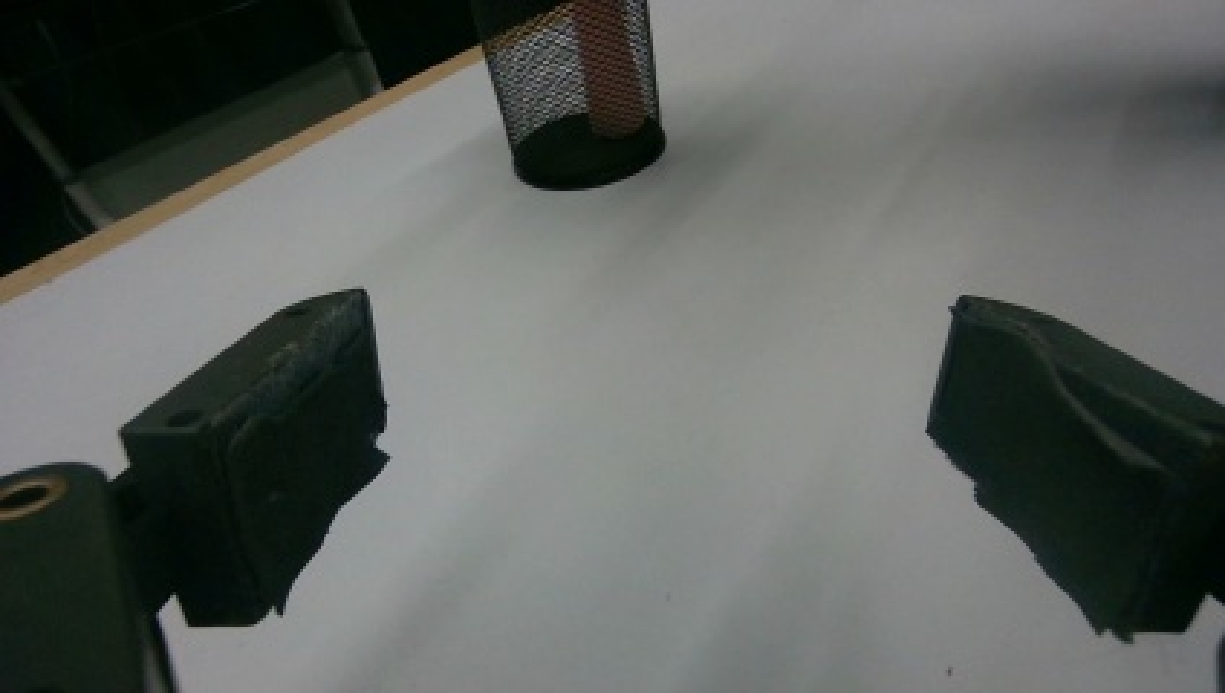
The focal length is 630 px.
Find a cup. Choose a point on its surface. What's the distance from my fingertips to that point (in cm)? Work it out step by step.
Where the fingertips would meet: at (640, 319), depth ≈ 10.8 cm
Cup: at (579, 88), depth ≈ 29.3 cm
Forward = object depth - fingertip depth = 29.3 - 10.8 = 18.5 cm
Right of the fingertips ≈ -2.0 cm
Down from the fingertips ≈ -11.6 cm
Distance = sqrt(forward^2 + right^2 + down^2) = sqrt(18.5^2 + (-2.0)^2 + (-11.6)^2) = 21.9 cm
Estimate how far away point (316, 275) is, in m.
0.29
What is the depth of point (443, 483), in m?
0.19
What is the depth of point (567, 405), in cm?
20.5
